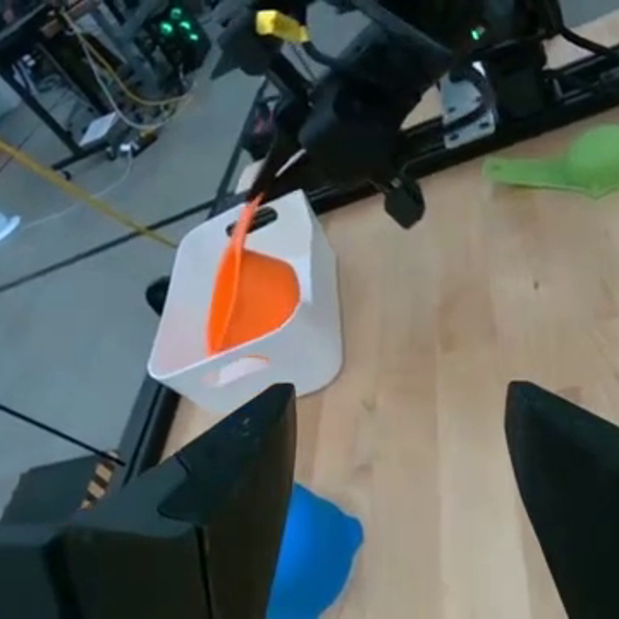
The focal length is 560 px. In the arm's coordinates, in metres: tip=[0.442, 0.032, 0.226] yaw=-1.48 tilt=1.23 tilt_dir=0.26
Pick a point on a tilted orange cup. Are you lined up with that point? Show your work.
Tilted orange cup: pixel (255, 306)
Where the gripper would land if lowered vertically: below the image
Error right in the image ≈ -0.172 m
Error up in the image ≈ 0.271 m
Image right, in the arm's axes = (cos(yaw), sin(yaw)) = (cos(-1.48), sin(-1.48)) = (0.091, -0.996)
Image up, in the arm's axes = (-sin(yaw), cos(yaw)) = (0.996, 0.091)
Move = error right × image right + error up × image up = -0.172 × (0.091, -0.996) + 0.271 × (0.996, 0.091) = (0.254, 0.196) m
New position = tip + move = (0.442, 0.032) + (0.254, 0.196) = (0.696, 0.228) m
Distance to move = √(0.254² + 0.196²) = 0.321 m
Lined up (within 0.02 m)? 0.321 ≥ 0.02, so no
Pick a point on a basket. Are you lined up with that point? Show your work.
Basket: pixel (306, 353)
Where the gripper would land if lowered vertically: below the image
Error right in the image ≈ -0.137 m
Error up in the image ≈ 0.227 m
Image right, in the arm's axes = (cos(yaw), sin(yaw)) = (cos(-1.48), sin(-1.48)) = (0.091, -0.996)
Image up, in the arm's axes = (-sin(yaw), cos(yaw)) = (0.996, 0.091)
Move = error right × image right + error up × image up = -0.137 × (0.091, -0.996) + 0.227 × (0.996, 0.091) = (0.214, 0.157) m
New position = tip + move = (0.442, 0.032) + (0.214, 0.157) = (0.656, 0.189) m
Distance to move = √(0.214² + 0.157²) = 0.265 m
Lined up (within 0.02 m)? 0.265 ≥ 0.02, so no
